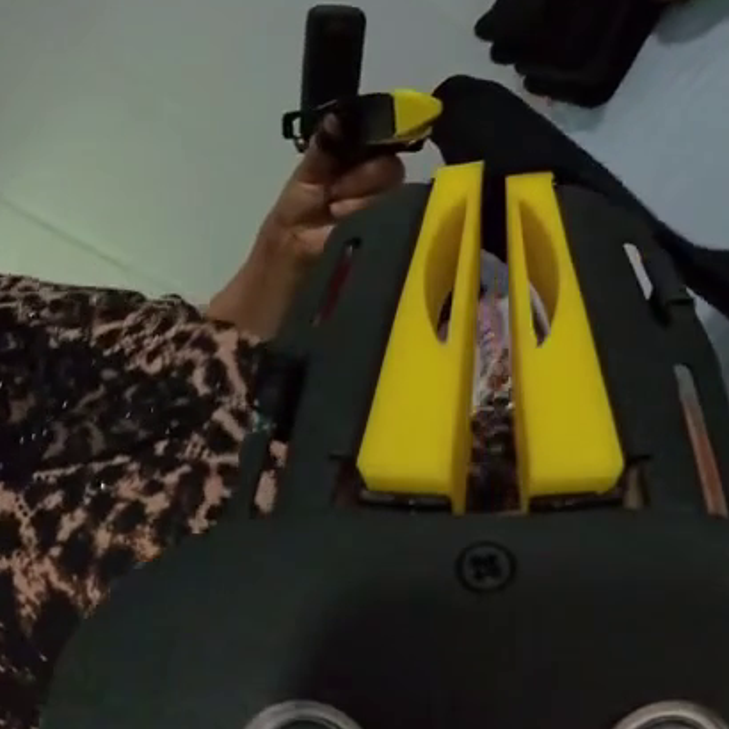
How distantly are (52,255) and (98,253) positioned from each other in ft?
0.77

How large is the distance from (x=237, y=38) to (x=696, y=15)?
3.843 ft

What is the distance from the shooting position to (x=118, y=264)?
1.89m

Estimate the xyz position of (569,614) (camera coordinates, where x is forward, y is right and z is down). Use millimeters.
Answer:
(50, 20, 29)

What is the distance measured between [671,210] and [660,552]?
0.70 m

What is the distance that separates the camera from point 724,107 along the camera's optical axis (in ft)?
1.66

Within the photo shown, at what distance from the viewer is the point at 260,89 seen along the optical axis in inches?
51.51

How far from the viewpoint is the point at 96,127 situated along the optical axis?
143.5 centimetres

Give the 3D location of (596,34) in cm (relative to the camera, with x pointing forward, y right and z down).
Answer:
(69.4, 40.6, -58.5)

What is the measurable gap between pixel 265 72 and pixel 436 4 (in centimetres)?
52.6

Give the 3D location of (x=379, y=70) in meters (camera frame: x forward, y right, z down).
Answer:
(1.232, 0.011, -0.803)

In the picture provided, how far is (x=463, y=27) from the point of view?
1108 mm

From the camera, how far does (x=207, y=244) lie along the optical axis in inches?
70.65

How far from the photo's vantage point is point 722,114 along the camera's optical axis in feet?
1.68

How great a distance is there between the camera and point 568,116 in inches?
34.96

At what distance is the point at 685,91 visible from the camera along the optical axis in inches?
23.09
